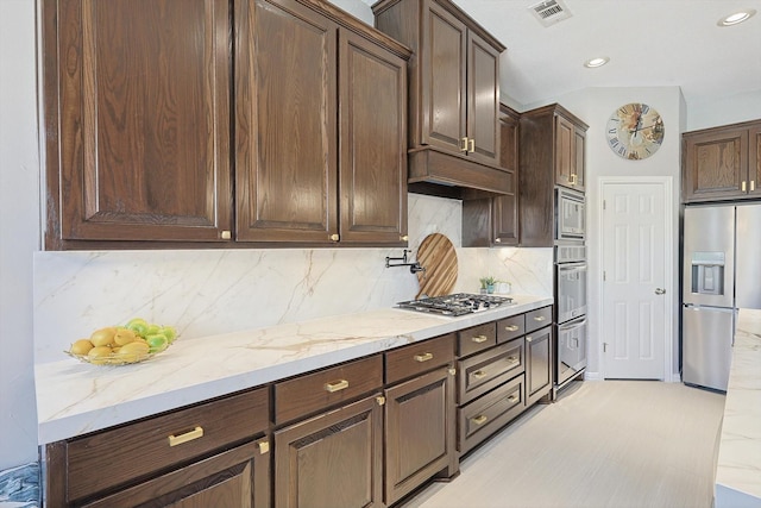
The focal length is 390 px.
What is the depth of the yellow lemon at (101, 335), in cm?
132.1
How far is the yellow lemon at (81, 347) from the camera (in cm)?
130.3
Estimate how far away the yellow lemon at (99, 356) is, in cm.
127.6
